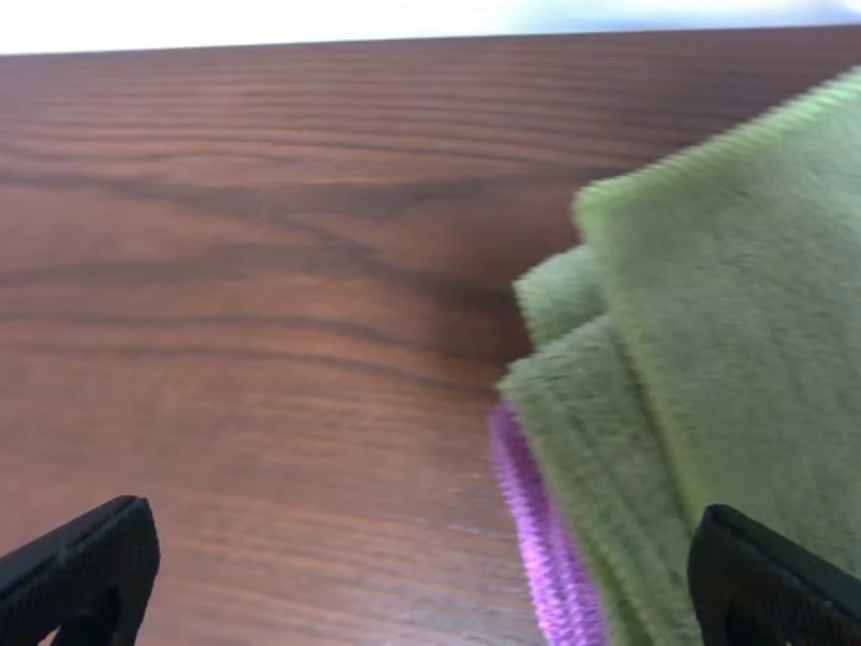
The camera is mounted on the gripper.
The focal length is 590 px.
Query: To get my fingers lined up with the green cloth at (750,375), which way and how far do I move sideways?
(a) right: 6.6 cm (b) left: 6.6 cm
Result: (a) right: 6.6 cm
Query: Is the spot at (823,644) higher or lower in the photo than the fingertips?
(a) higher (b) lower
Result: (b) lower
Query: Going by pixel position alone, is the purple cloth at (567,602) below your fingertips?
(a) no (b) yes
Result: (b) yes
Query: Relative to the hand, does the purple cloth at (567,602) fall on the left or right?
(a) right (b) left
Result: (a) right
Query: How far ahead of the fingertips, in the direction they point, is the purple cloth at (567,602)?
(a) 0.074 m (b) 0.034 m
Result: (b) 0.034 m
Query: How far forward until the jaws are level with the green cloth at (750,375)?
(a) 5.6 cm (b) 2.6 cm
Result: (b) 2.6 cm
